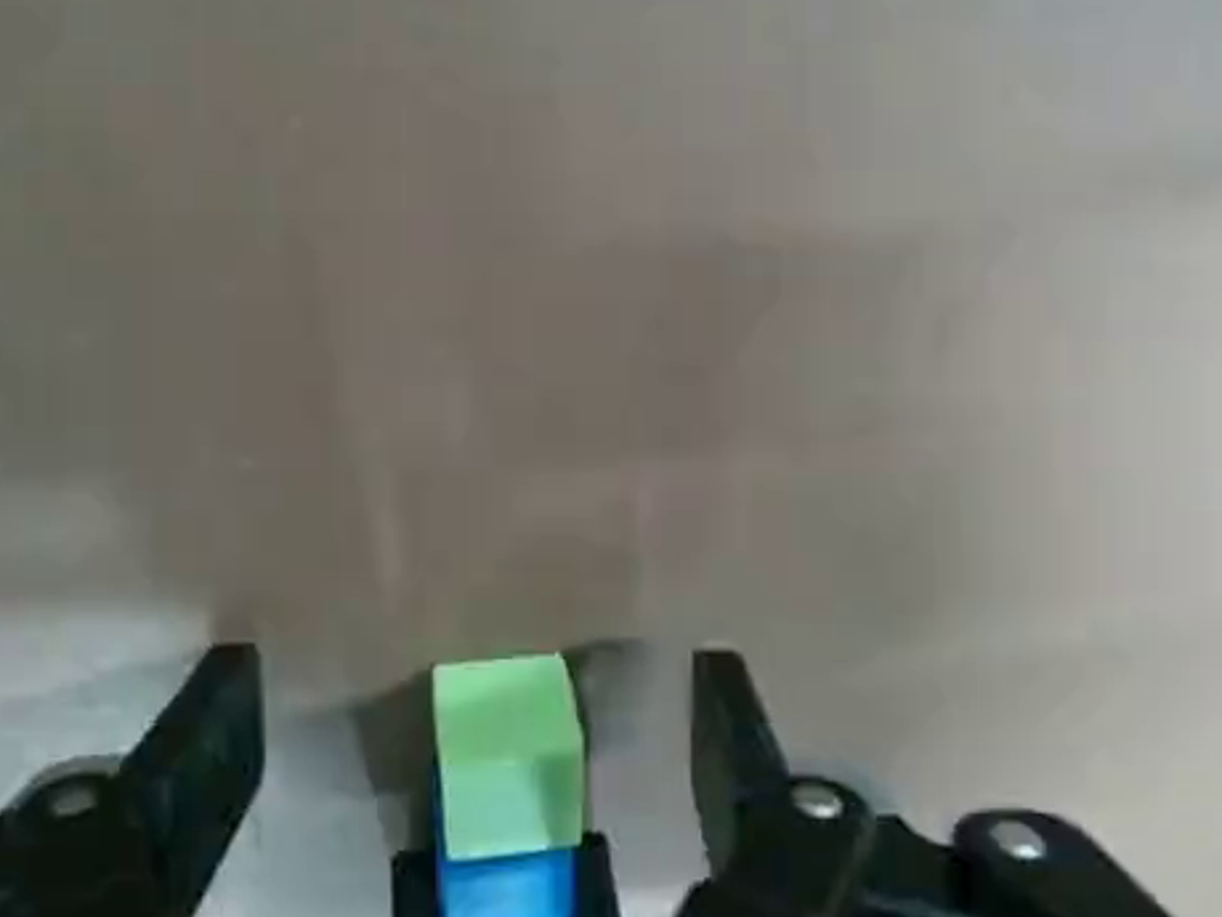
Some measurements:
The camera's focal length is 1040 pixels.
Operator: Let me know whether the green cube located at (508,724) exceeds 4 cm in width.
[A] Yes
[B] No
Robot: [B]
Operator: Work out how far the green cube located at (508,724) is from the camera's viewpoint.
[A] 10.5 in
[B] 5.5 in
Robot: [B]
